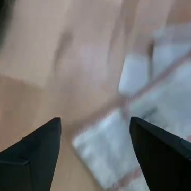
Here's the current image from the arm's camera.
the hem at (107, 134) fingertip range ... 1.4 inches
